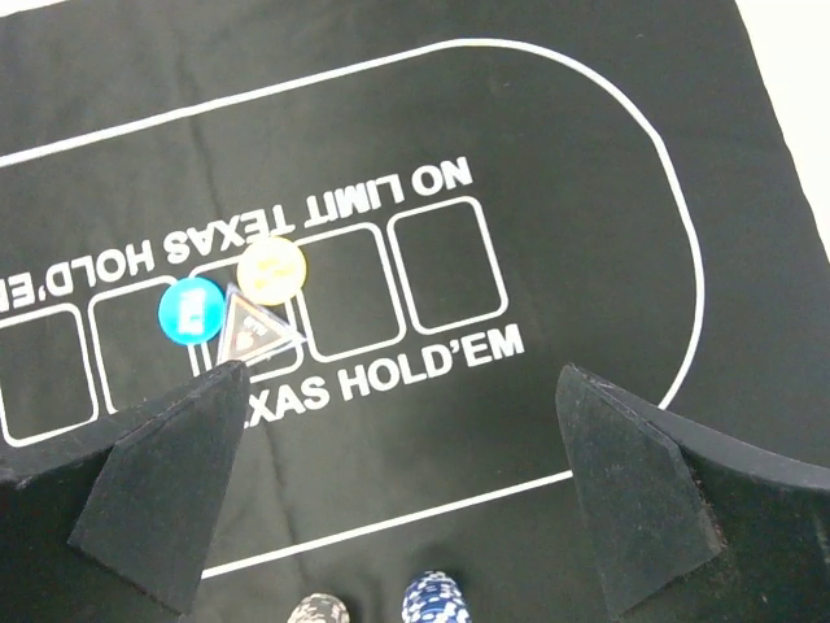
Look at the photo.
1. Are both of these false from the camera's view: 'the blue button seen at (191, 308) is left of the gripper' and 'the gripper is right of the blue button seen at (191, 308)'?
no
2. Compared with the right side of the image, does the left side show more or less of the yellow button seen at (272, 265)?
more
